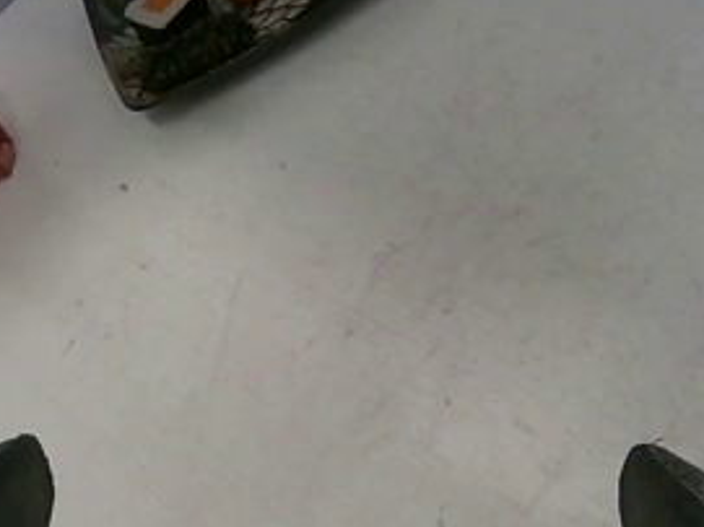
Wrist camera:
Input: Range to the point at (679, 333)?
(A) 243 mm
(B) 704 mm
(C) 414 mm
Output: (C) 414 mm
Input: Find the distance between the point at (474, 336) and the camera.
(A) 453 mm
(B) 81 mm
(C) 255 mm
(D) 144 mm
Output: (A) 453 mm
Input: Give an estimate of the distance between the point at (679, 333) and the point at (697, 520).
(A) 192 mm
(B) 312 mm
Output: (B) 312 mm
Input: distance from camera to the point at (515, 445)?
(A) 145 mm
(B) 414 mm
(C) 86 mm
(D) 245 mm
Output: (B) 414 mm
Input: Depth reading at the point at (697, 520)?
(A) 342 mm
(B) 116 mm
(C) 199 mm
Output: (B) 116 mm
Input: How far off is the point at (84, 89) from whoever took this picture?
(A) 684 mm
(B) 1396 mm
Output: (A) 684 mm
